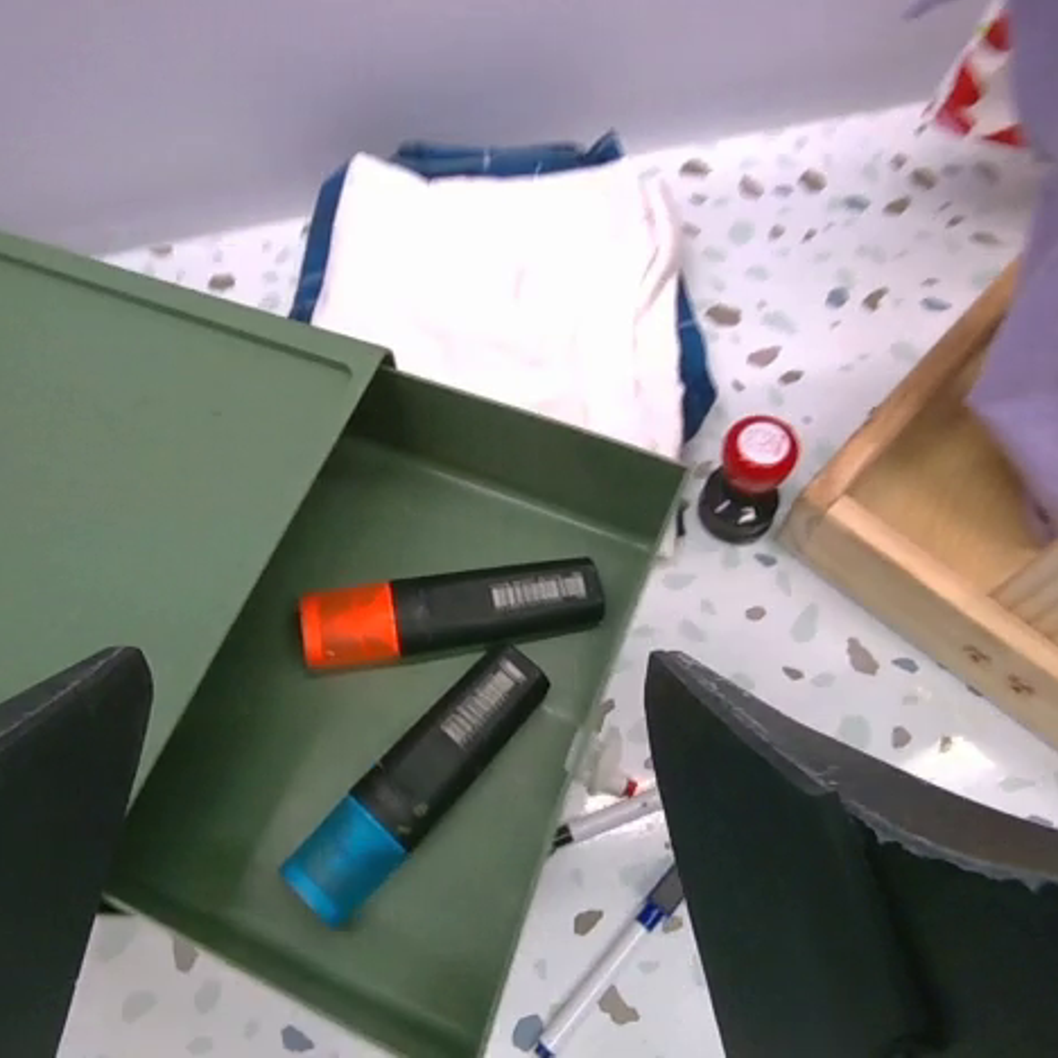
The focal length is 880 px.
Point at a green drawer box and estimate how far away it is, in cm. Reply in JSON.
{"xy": [39, 457], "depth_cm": 28.4}
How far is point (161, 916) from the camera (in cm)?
25.5
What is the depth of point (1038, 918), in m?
0.05
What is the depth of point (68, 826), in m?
0.12
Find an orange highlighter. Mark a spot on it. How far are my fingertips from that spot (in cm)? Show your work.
Where the fingertips would meet: at (395, 668), depth ≈ 14.8 cm
Orange highlighter: at (376, 622), depth ≈ 30.3 cm
Forward = object depth − fingertip depth = 30.3 − 14.8 = 15.5 cm
Right of the fingertips ≈ -1.5 cm
Down from the fingertips ≈ 1.0 cm
Straight-line distance = √(forward² + right² + down²) = √(15.5² + (-1.5)² + 1.0²) = 15.6 cm
